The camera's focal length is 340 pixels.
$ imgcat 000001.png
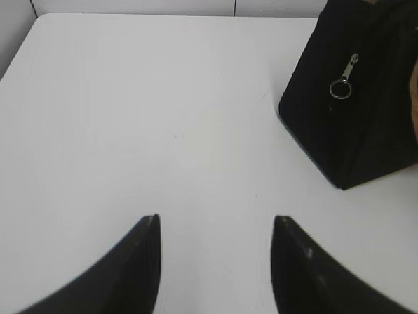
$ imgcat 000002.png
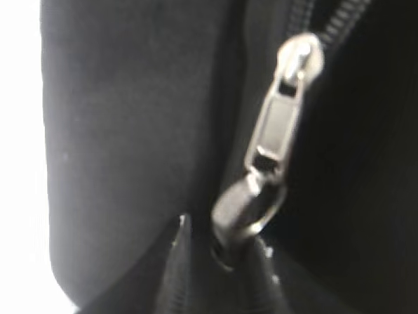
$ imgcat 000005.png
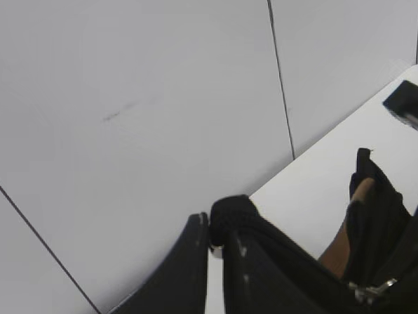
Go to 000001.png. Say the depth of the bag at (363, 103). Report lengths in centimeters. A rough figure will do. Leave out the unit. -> 35
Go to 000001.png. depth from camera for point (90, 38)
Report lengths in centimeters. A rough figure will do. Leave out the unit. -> 63
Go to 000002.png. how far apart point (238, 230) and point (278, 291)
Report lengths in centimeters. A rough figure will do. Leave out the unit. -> 3
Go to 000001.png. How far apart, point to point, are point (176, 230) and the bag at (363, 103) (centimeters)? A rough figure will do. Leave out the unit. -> 24
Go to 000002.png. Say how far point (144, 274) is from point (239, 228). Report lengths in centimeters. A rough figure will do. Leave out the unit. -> 3
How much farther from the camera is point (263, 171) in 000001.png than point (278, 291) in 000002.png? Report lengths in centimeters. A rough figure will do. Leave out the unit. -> 37
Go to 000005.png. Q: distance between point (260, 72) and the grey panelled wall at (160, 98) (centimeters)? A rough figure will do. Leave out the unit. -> 16
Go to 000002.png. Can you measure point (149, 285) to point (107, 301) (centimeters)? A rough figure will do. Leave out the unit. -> 1
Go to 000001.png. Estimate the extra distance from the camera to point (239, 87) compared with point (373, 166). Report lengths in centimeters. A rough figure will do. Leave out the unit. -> 15
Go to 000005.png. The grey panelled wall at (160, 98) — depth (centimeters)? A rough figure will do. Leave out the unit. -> 40
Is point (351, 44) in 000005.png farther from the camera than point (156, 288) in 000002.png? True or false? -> True.
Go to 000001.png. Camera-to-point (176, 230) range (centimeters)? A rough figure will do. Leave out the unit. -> 38
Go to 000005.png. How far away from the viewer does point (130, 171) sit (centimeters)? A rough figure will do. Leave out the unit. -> 41
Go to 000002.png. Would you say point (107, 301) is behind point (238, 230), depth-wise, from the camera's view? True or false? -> False.
